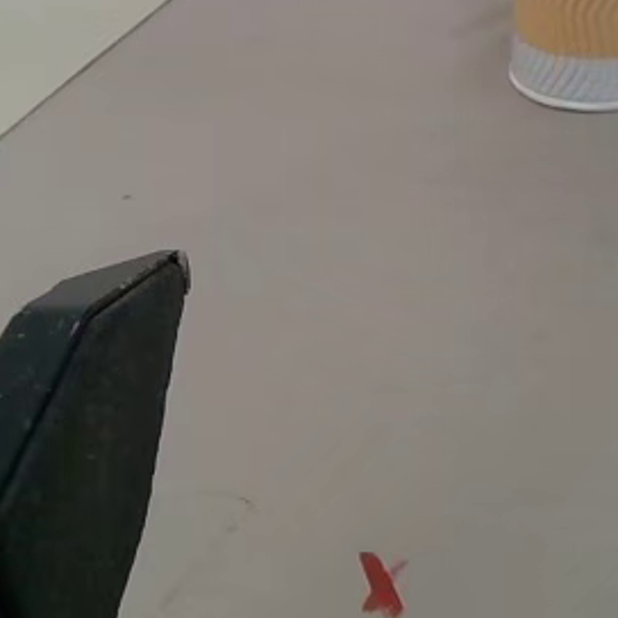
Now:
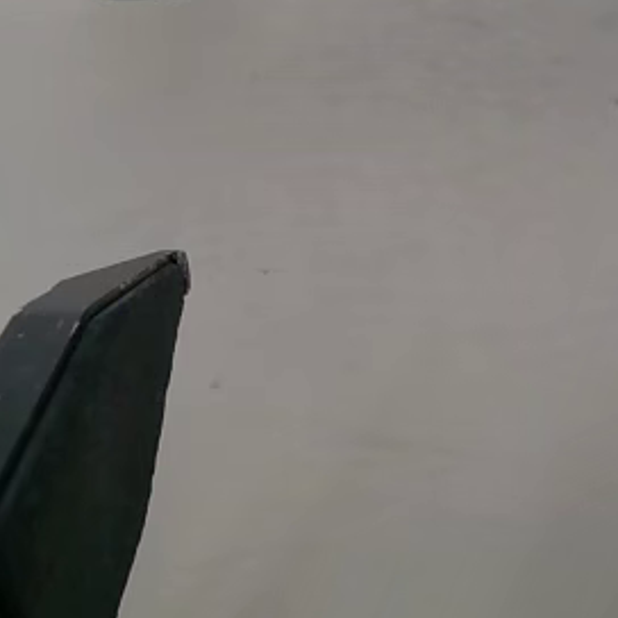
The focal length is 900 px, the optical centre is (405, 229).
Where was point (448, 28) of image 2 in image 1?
out of view
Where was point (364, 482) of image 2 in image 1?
out of view
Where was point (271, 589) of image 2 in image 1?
[584, 533]
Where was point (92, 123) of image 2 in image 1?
[447, 81]
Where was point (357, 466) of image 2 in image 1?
out of view
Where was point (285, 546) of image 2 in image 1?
[603, 496]
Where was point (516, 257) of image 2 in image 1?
out of view
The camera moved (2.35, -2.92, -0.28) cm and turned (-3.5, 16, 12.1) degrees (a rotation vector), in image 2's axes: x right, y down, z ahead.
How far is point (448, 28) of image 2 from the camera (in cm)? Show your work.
Same point in image 1: out of view, so can't triangulate
Depth by eye ≈ 33.8 cm
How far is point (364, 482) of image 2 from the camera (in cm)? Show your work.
Same point in image 1: out of view, so can't triangulate
Depth by eye ≈ 20.0 cm
